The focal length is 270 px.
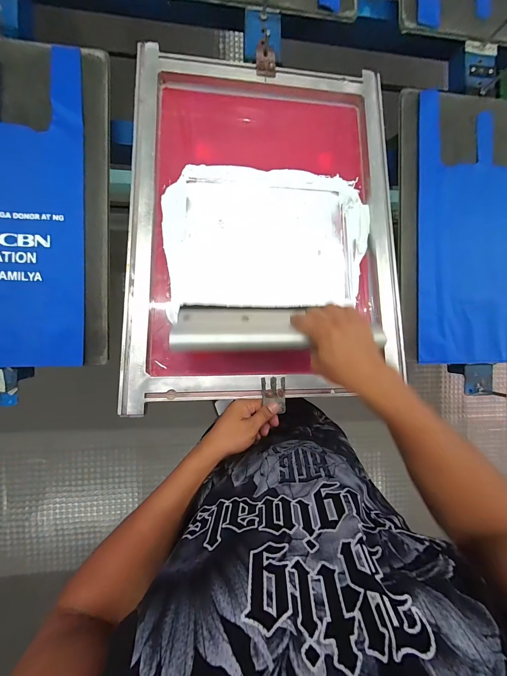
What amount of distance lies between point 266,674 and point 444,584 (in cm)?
13.8

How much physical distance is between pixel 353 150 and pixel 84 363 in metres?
0.677

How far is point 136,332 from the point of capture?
0.435 m

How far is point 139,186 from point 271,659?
1.905ft

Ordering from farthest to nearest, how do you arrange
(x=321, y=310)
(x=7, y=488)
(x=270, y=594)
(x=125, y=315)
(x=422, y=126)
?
(x=7, y=488), (x=422, y=126), (x=125, y=315), (x=321, y=310), (x=270, y=594)

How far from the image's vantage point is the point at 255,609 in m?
0.185

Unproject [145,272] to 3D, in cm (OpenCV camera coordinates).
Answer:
(-17.9, -10.9, 45.1)

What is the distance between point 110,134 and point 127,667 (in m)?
0.735

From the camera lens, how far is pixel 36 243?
509 millimetres

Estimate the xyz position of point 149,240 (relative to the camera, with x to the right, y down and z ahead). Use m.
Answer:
(-0.175, -0.164, 0.458)

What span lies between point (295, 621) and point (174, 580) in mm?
99

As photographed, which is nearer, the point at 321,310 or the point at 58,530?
the point at 321,310

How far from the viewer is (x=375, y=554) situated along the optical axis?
0.720 feet

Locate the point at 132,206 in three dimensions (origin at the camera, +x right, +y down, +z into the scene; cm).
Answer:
(-20.6, -22.3, 46.2)

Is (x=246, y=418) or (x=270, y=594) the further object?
(x=246, y=418)

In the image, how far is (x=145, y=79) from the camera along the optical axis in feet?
1.617

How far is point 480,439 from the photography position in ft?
5.184

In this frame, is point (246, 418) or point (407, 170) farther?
point (407, 170)

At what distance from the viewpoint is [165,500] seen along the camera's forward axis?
36.6 cm

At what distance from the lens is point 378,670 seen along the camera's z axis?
155 millimetres

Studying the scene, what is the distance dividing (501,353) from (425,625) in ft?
2.181

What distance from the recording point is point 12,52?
487mm

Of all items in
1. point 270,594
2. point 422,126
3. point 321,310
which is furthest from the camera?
point 422,126
